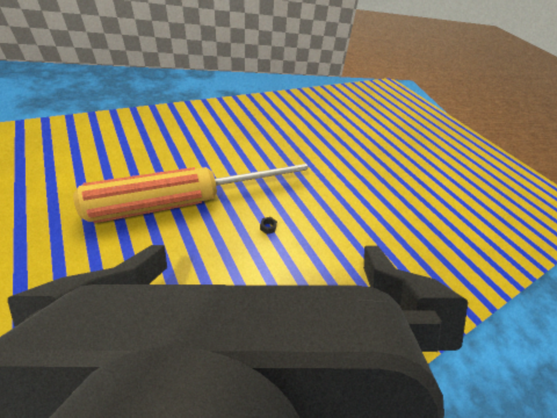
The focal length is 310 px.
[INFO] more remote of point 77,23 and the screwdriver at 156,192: Point 77,23.
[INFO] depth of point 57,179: 8.4 in.
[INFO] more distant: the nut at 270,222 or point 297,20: Point 297,20.
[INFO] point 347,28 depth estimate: 23.5 in.
